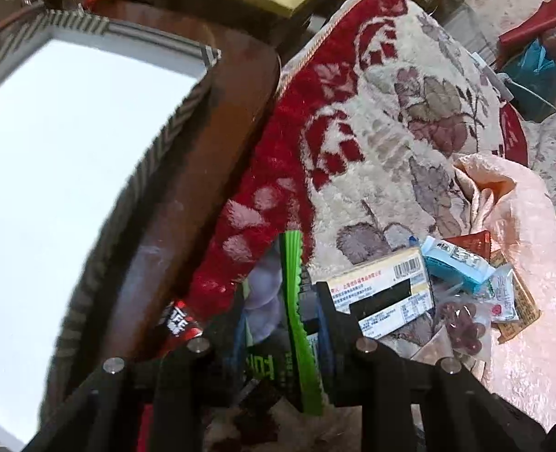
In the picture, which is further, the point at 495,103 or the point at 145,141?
the point at 495,103

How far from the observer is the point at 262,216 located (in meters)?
0.220

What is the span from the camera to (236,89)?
0.243m

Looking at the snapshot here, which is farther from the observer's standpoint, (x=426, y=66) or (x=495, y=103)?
(x=495, y=103)

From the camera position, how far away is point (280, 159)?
25.3cm

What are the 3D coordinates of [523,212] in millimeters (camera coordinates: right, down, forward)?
(335, -15, 279)

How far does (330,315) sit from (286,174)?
173 mm

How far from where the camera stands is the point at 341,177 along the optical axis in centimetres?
26.4

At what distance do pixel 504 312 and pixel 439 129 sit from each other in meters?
0.306

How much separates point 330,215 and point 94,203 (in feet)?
0.606

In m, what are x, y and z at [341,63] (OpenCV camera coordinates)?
(0.094, -0.240, 0.363)

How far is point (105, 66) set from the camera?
7.70 inches

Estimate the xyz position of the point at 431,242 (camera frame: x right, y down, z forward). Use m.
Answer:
(0.161, 0.018, 0.267)

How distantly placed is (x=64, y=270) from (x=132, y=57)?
0.659 feet

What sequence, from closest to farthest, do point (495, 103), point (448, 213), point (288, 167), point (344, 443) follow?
point (344, 443), point (288, 167), point (448, 213), point (495, 103)

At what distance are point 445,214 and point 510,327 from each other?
0.180 m

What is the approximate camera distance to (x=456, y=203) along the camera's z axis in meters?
0.369

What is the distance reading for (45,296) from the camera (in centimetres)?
12.1

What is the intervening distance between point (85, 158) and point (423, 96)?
1.494 ft

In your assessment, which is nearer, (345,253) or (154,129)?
(154,129)

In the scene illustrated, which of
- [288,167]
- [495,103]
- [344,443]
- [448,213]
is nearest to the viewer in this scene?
[344,443]

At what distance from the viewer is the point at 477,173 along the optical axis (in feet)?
1.240

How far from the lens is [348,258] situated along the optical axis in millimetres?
225
